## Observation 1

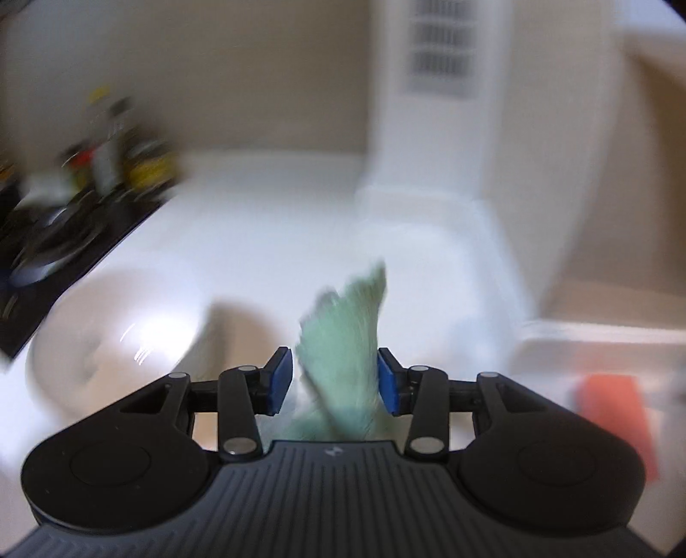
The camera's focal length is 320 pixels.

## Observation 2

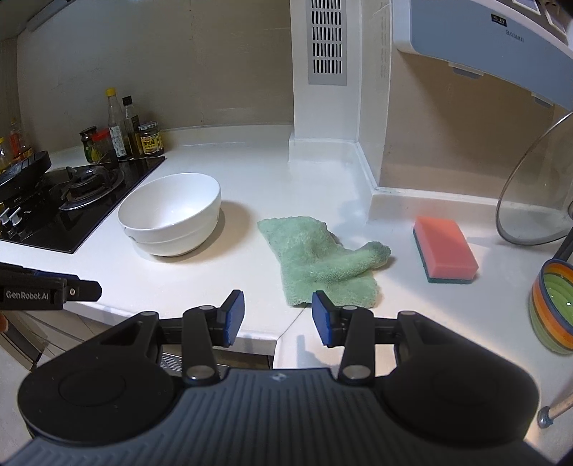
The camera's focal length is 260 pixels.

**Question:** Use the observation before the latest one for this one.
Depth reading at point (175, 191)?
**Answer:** 528 mm

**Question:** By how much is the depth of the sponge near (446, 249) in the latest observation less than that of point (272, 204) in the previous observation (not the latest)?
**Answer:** 176 mm

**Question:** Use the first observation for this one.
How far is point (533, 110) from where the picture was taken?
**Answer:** 207 mm

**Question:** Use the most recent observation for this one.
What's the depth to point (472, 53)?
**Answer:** 174 mm

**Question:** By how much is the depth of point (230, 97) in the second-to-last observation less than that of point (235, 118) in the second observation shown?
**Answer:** 209 mm

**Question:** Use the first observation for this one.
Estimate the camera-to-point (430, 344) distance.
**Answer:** 262 mm

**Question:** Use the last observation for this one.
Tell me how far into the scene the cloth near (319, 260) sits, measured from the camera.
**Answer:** 299 mm

